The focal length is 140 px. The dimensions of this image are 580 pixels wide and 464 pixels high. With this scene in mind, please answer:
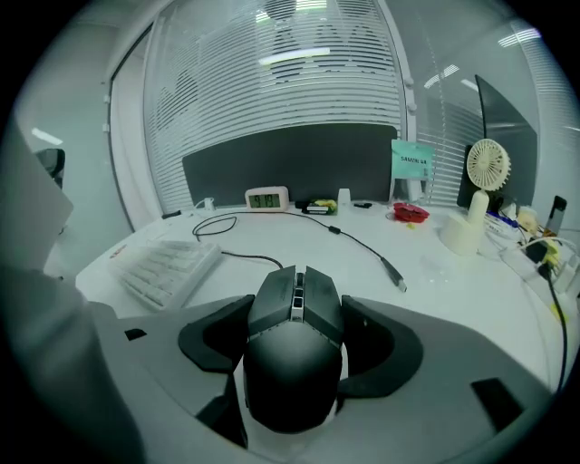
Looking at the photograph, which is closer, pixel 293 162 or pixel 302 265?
pixel 302 265

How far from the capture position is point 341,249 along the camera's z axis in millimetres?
227

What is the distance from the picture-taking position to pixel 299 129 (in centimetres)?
35.1

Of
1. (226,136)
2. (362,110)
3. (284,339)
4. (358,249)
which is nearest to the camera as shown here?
(284,339)

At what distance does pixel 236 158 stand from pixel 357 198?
434 millimetres

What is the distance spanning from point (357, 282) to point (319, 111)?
0.51 m

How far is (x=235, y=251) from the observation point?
252mm

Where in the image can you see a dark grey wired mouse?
(295, 349)

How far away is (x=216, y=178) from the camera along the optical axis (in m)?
0.48

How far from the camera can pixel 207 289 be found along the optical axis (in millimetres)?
166

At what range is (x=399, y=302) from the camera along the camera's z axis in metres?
0.12

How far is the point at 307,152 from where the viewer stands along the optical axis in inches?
14.96

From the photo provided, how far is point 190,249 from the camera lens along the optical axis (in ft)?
0.65

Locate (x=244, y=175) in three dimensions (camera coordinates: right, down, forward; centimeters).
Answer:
(-17.6, -19.5, 45.0)

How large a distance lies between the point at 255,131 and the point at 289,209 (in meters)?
0.33

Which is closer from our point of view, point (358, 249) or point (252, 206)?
point (358, 249)

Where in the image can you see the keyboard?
(163, 263)

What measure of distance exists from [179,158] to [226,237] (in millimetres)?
601

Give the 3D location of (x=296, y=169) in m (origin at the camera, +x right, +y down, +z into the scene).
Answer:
(0.009, -0.191, 0.411)
